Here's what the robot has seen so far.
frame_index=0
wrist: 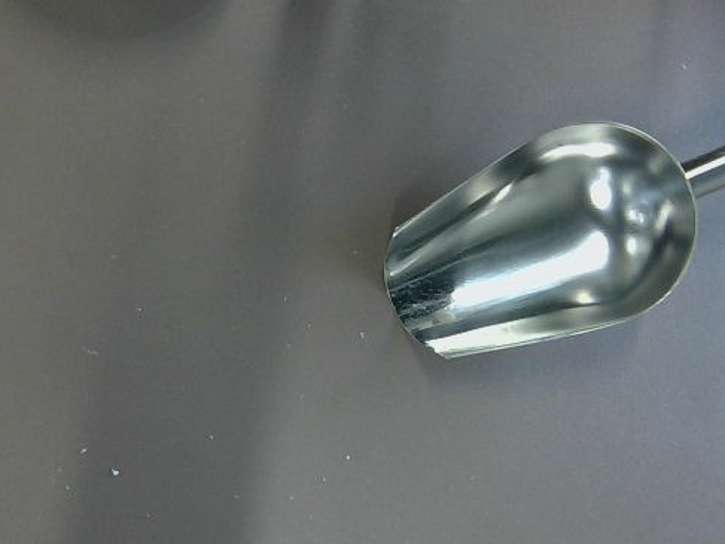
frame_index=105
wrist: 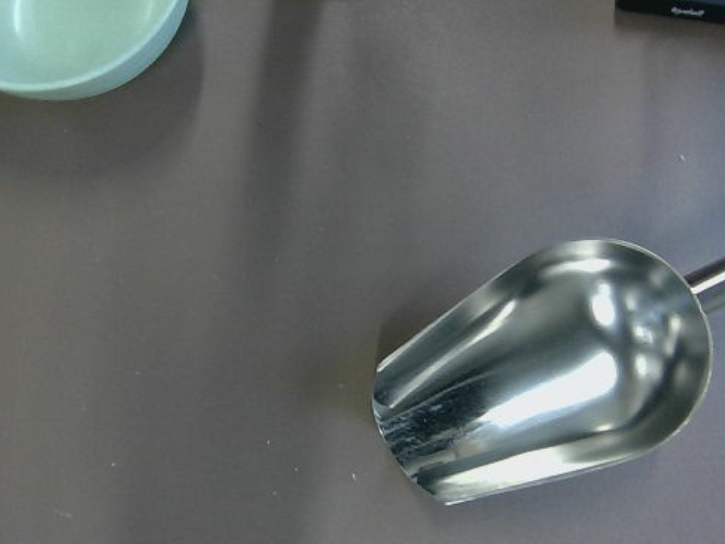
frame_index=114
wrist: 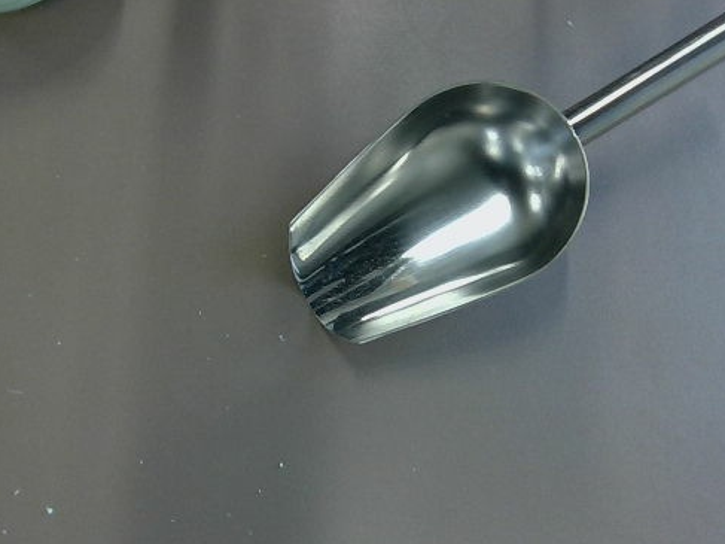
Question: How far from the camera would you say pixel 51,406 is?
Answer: That's 345 mm.

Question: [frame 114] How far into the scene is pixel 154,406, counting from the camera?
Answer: Estimated at 343 mm.

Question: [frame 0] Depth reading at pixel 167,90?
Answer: Close to 359 mm.

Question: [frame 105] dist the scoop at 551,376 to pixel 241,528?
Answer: The distance is about 160 mm.

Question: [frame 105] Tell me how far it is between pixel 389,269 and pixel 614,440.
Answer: Approximately 127 mm.

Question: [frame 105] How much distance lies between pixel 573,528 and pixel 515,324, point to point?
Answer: The distance is about 102 mm.

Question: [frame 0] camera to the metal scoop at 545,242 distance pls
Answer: Maybe 338 mm.

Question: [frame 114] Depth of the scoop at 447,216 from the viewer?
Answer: About 329 mm.

